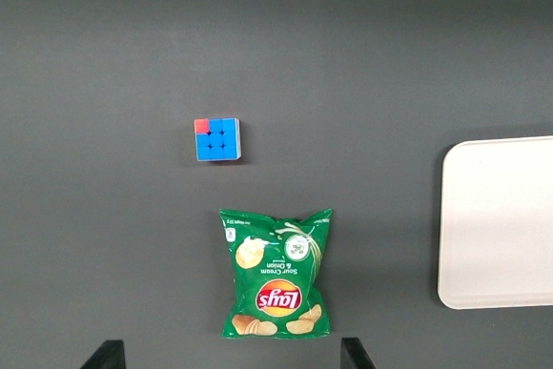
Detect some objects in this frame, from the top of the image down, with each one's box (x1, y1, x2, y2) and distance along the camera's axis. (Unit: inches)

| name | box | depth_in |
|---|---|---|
| rubik's cube | [195, 118, 241, 161] | 19.4 |
| green chip bag | [219, 209, 332, 338] | 20.8 |

